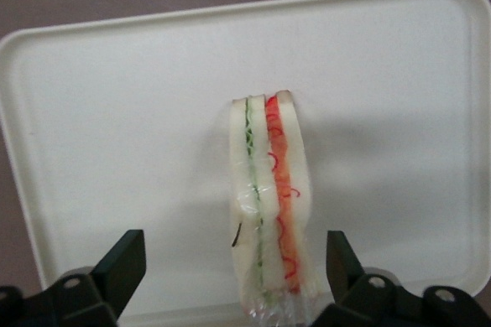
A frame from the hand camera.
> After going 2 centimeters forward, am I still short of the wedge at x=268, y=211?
yes
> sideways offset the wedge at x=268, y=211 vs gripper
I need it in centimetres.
1.6 centimeters right
